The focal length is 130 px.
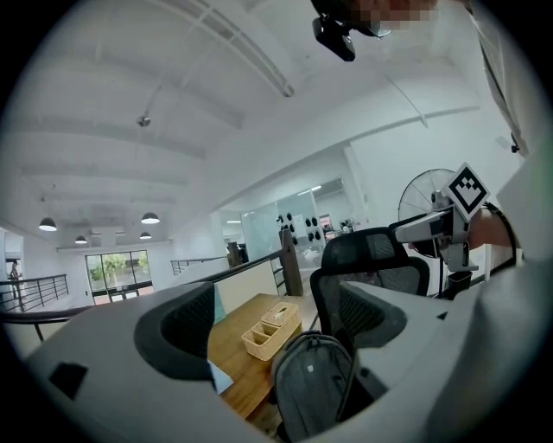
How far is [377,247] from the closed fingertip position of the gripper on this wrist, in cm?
51.4

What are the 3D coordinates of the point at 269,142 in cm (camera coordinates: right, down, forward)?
(-16.2, -129.1, 197.5)

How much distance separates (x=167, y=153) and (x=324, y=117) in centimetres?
350.8

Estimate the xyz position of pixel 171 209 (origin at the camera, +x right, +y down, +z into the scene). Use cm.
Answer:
(-472.9, -45.2, 479.7)

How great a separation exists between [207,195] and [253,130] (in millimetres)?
1919

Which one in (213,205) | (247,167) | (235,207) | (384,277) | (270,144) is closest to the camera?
(384,277)

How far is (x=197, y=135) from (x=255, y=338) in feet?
11.688

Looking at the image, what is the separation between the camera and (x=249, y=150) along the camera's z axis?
87.21 inches

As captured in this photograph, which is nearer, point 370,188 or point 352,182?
point 370,188

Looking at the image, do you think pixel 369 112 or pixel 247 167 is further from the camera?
pixel 247 167

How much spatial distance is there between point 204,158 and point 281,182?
234.0 cm

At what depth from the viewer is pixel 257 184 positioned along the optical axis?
2.227 meters

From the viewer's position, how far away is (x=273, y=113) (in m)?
1.911

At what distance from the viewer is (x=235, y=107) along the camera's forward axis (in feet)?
6.441

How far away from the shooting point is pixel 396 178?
113.2cm

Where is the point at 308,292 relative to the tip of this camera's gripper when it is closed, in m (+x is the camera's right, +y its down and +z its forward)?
(0.578, 1.372, 2.217)

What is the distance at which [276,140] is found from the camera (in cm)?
189.2

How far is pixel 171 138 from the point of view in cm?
215.8

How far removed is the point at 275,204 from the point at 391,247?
13.230 feet

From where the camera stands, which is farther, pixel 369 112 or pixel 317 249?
pixel 317 249

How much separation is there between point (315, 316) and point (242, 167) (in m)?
2.448

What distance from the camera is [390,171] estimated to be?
1158mm

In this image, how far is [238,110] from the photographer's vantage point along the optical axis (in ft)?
6.700

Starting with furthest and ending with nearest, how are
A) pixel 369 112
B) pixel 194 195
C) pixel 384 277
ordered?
pixel 194 195 → pixel 369 112 → pixel 384 277

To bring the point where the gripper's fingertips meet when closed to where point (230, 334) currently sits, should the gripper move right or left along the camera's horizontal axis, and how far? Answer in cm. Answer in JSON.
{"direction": "left", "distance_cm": 27.6}

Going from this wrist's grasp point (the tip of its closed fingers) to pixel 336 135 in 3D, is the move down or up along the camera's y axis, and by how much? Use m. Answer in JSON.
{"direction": "up", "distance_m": 1.141}

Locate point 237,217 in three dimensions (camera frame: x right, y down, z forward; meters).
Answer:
(-1.573, -0.093, 4.788)
